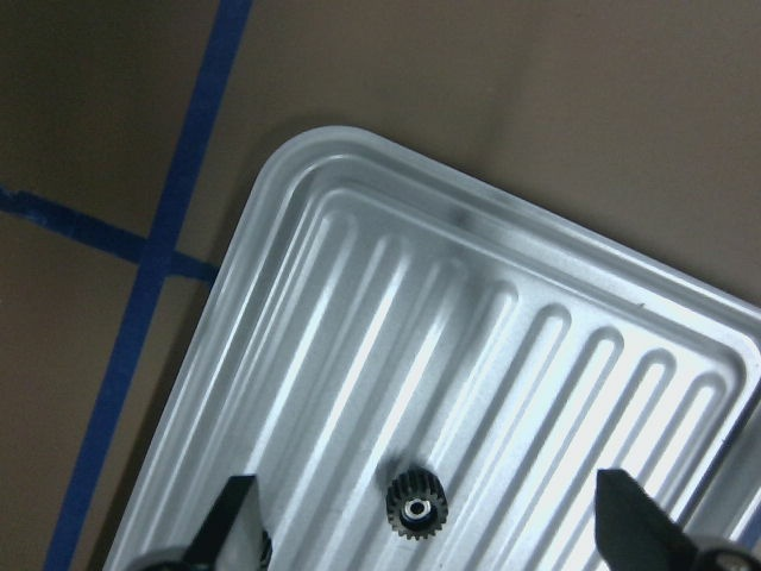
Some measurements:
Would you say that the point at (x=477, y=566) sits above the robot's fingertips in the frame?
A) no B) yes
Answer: A) no
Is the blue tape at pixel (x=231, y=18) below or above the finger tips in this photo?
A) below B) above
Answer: B) above
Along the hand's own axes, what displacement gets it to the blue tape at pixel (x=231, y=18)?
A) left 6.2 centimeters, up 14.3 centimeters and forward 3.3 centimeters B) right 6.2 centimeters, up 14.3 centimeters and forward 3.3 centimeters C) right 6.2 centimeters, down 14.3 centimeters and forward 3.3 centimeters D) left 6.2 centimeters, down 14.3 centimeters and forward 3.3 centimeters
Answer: A) left 6.2 centimeters, up 14.3 centimeters and forward 3.3 centimeters
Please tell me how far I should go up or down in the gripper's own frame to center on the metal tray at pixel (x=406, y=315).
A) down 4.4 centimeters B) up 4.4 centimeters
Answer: B) up 4.4 centimeters
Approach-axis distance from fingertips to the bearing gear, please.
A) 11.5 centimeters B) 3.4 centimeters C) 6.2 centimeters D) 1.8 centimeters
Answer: B) 3.4 centimeters
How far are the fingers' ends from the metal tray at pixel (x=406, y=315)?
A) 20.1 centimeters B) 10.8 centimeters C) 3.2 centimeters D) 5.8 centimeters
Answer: D) 5.8 centimeters
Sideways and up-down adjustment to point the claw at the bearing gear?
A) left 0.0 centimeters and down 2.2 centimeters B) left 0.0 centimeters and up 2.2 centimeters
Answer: A) left 0.0 centimeters and down 2.2 centimeters
